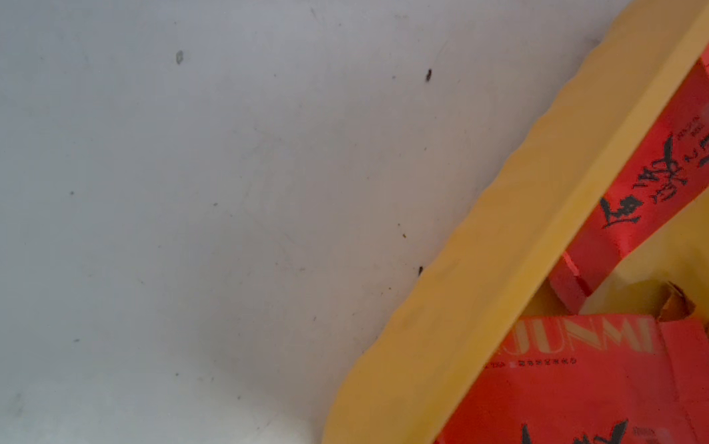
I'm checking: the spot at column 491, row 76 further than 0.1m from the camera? yes
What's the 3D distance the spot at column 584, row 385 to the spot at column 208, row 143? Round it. 0.12m
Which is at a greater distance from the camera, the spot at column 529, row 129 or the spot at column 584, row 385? the spot at column 529, row 129
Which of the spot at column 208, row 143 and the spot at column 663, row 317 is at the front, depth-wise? the spot at column 208, row 143
